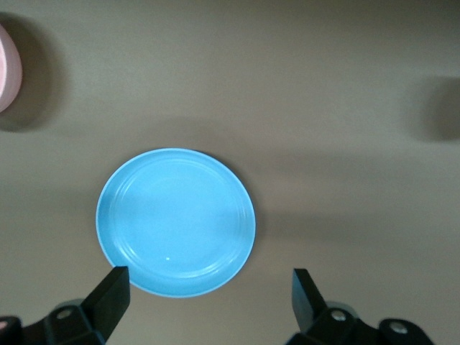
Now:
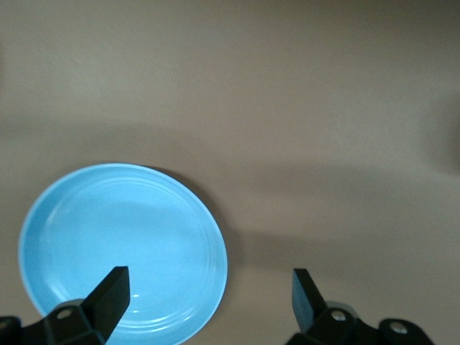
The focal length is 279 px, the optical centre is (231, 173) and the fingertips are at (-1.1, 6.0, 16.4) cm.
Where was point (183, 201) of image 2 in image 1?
[219, 176]
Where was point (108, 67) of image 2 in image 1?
[152, 74]
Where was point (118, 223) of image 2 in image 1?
[167, 195]
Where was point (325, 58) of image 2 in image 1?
[322, 55]
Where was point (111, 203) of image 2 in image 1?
[161, 180]
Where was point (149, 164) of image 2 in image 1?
[191, 148]
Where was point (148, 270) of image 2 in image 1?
[190, 232]
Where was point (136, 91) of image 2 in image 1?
[176, 91]
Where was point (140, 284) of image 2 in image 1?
[185, 243]
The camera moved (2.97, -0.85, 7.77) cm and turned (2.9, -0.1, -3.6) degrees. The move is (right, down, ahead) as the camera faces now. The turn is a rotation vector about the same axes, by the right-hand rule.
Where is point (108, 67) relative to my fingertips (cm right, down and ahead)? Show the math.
In image 1: (152, 74)
Lens distortion: small
Without the rotation = (152, 74) rotated by (-2.9, 0.1, 3.6) degrees = (160, 85)
Parallax in x = 160 − 108 = 52 px
Pixels from centre = 160 − 231 = -71 px
Depth = (focal length × move right − pixels from centre × move ahead) / parallax = (279 × 2.97 − (-71) × 7.77) / 52 = (828.63 − (-551.67)) / 52 = 1380.3 / 52 = 26.5 cm
Right of the camera ≈ -11.9 cm
Down from the camera ≈ -10.1 cm
Offset = (right, down, depth) − fingertips = (-11.9, -10.1, 26.5) − (-1.1, 6.0, 16.4) = (-10.8, -16.1, 10.1) cm
Between the fingers? no
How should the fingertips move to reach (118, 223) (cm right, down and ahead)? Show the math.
In image 1: (167, 195)
Lens distortion: small
Without the rotation = (167, 195) rotated by (-2.9, 0.1, 3.6) degrees = (165, 205)
Parallax in x = 165 − 118 = 47 px
Pixels from centre = 165 − 231 = -66 px
Depth = (focal length × move right − pixels from centre × move ahead) / parallax = (279 × 2.97 − (-66) × 7.77) / 47 = (828.63 − (-512.82)) / 47 = 1341.45 / 47 = 28.5 cm
Right of the camera ≈ -11.7 cm
Down from the camera ≈ 5.1 cm
Offset = (right, down, depth) − fingertips = (-11.7, 5.1, 28.5) − (-1.1, 6.0, 16.4) = (-10.6, -0.9, 12.1) cm
Between the fingers? no
